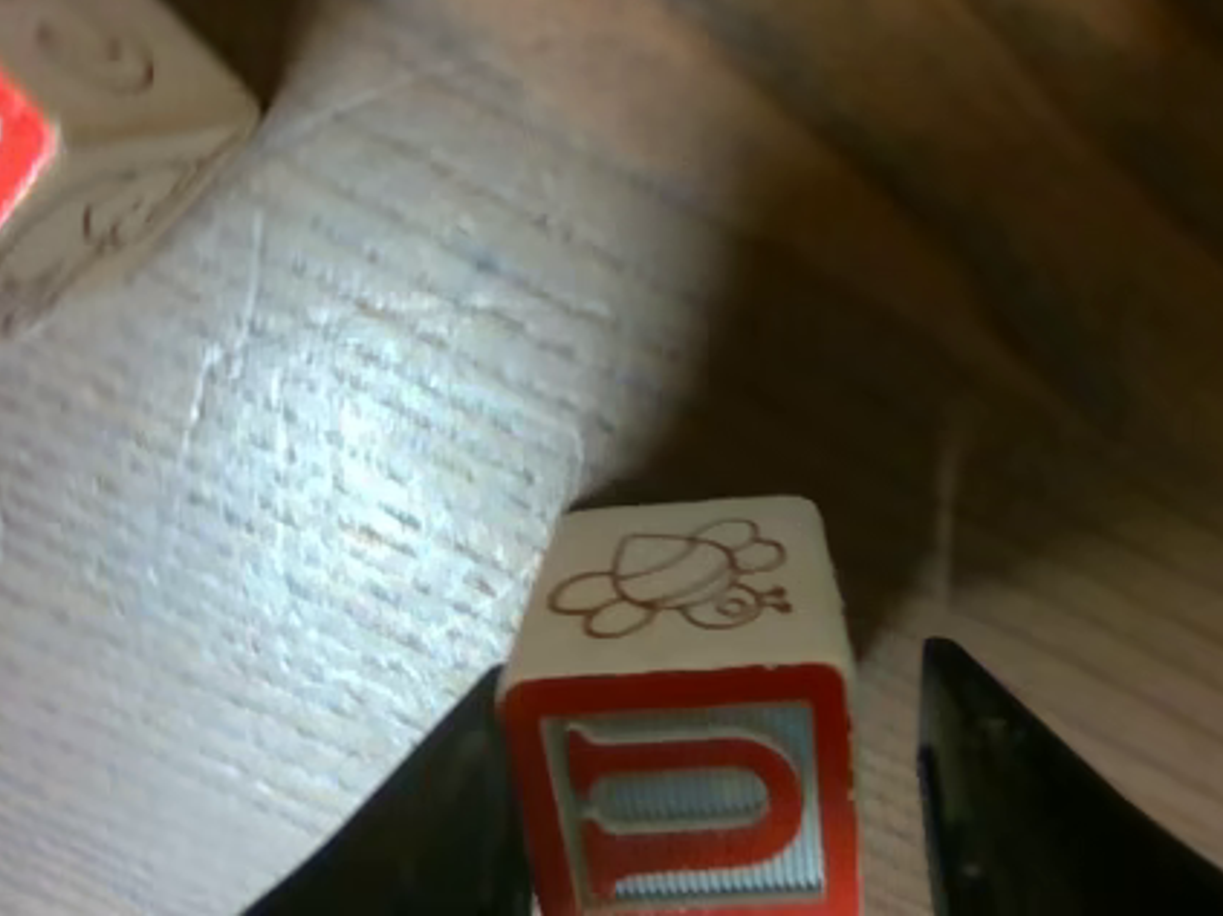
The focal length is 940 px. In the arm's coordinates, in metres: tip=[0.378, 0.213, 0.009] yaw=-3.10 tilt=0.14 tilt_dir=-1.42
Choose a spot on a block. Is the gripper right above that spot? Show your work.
Block: pixel (680, 674)
Where the gripper would land: (697, 735)
Error right in the image ~ -0.001 m
Error up in the image ~ 0.016 m
Image right, in the arm's axes = (cos(yaw), sin(yaw)) = (cos(-3.10), sin(-3.10)) = (-0.999, -0.042)
Image up, in the arm's axes = (-sin(yaw), cos(yaw)) = (0.042, -0.999)
Move = error right * image right + error up * image up = -0.001 * (-0.999, -0.042) + 0.016 * (0.042, -0.999) = (0.002, -0.016) m
Target = tip + move = (0.378, 0.213) + (0.002, -0.016) = (0.380, 0.197) m
Length of the move = sqrt(0.002**2 + (-0.016)**2) = 0.016 m
Lined up (within 0.02 m)? 0.016 < 0.02, so yes
